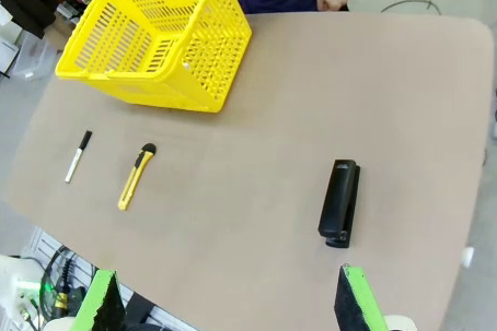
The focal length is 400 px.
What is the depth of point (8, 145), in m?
3.14
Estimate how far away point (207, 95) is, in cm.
67.6
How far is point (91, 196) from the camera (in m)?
0.84
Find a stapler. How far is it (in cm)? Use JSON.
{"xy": [341, 201], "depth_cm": 50.0}
